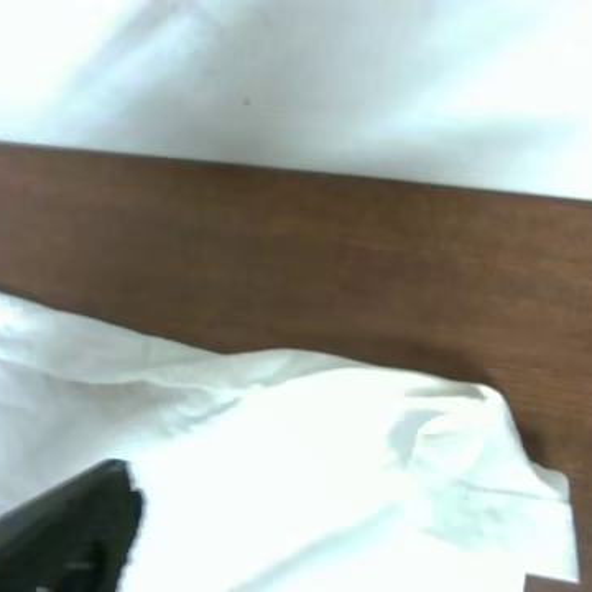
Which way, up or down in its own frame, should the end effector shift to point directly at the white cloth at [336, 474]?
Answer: You'd move down.
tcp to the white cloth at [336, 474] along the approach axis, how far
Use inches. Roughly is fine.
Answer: 4 in or so.
